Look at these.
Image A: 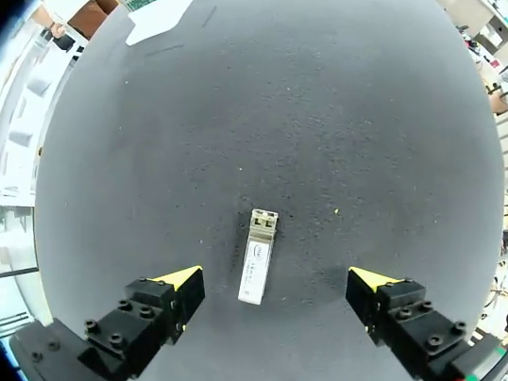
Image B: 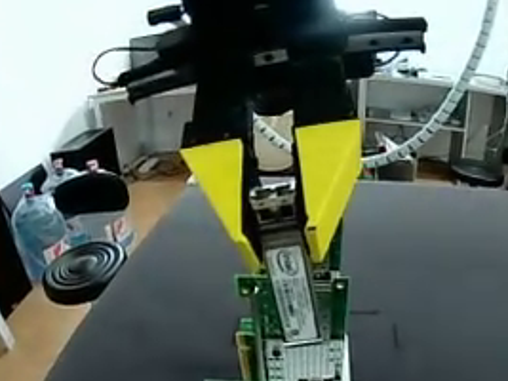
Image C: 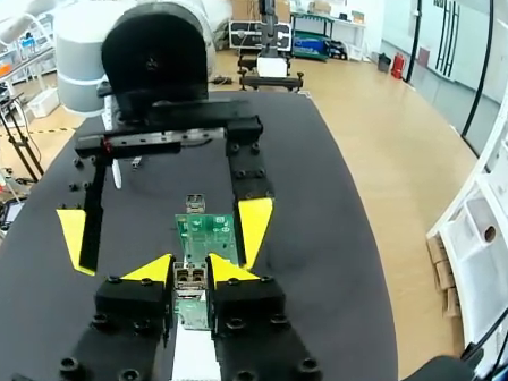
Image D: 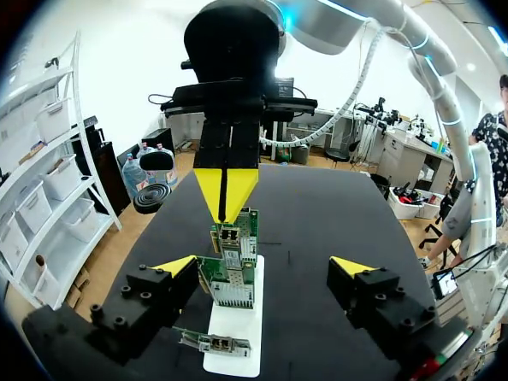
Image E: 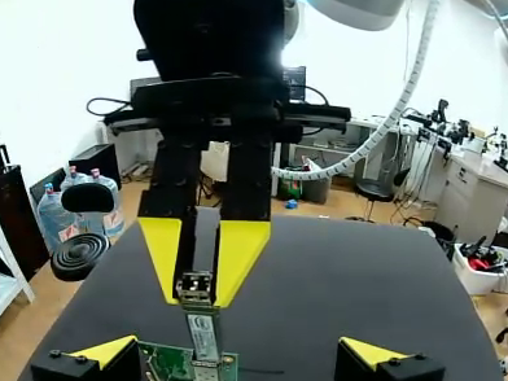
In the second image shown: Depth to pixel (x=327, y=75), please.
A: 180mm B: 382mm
A
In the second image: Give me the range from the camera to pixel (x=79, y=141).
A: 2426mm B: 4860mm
A
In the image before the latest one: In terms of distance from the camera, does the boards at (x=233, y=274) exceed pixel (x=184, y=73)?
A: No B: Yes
A
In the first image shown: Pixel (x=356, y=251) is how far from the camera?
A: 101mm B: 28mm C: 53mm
A
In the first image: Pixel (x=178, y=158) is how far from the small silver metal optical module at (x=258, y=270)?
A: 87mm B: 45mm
A
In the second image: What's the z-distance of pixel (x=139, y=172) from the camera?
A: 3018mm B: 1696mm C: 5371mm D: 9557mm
A
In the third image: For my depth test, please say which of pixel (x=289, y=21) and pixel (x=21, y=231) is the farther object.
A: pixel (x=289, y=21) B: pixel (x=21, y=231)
A
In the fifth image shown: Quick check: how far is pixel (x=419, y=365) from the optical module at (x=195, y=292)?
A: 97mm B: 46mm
A
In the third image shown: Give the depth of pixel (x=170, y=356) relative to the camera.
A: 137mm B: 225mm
B
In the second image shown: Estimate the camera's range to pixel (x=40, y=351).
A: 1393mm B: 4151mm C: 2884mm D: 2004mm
A
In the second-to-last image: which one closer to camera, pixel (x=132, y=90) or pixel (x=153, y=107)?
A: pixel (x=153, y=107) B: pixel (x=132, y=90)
B
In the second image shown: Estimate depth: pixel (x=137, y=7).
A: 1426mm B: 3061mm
B
